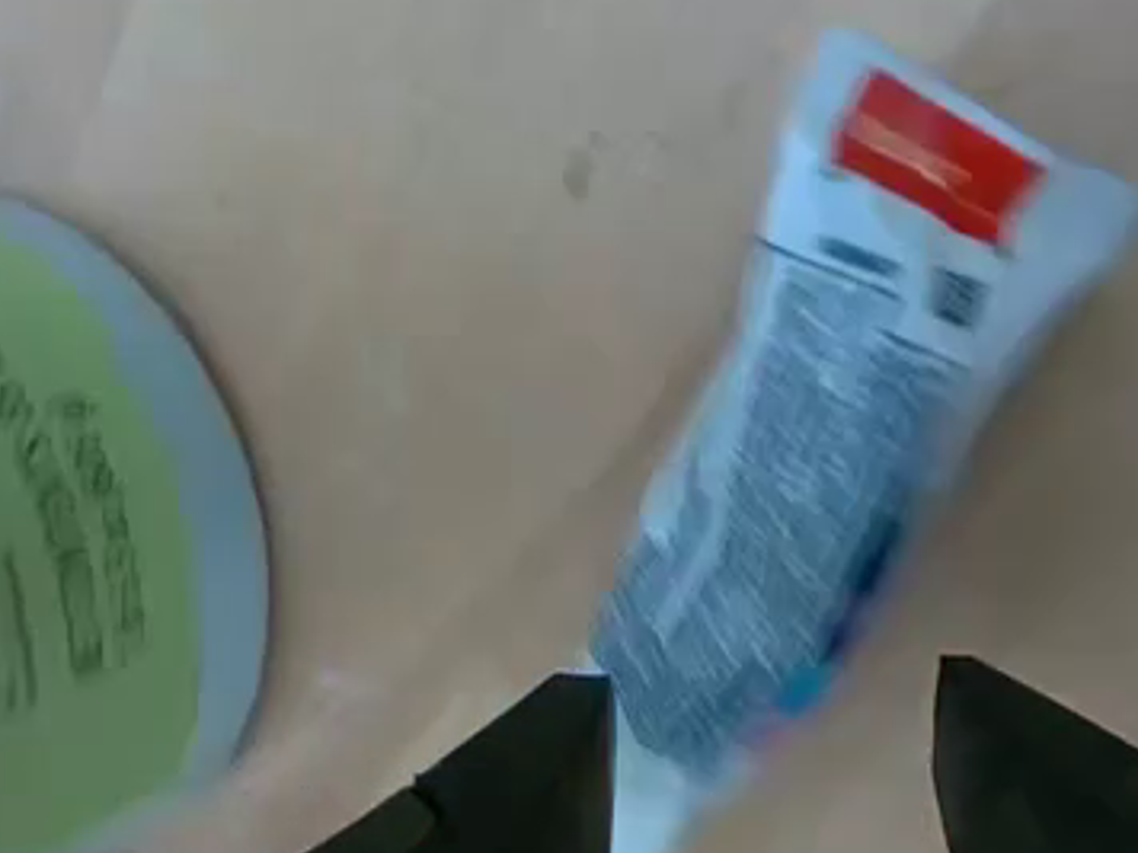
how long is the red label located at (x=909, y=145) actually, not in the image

1.7 cm.

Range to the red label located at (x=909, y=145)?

9.3 cm.

